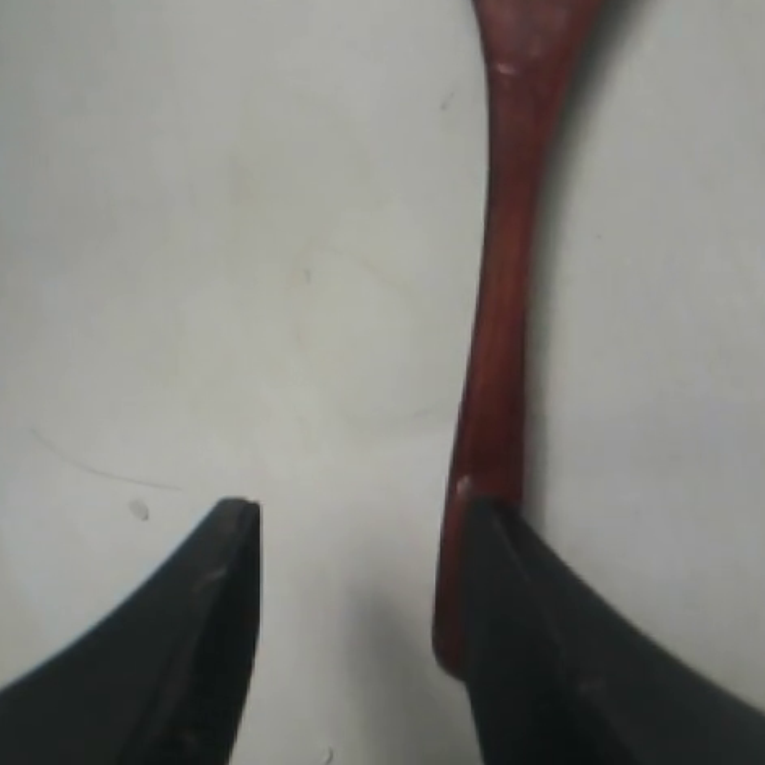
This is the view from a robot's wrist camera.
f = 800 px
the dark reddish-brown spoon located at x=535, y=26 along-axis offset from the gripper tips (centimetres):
2
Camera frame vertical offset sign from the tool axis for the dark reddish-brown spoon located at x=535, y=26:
up
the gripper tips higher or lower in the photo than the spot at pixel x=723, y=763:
higher
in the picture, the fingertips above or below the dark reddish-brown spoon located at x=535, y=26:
below
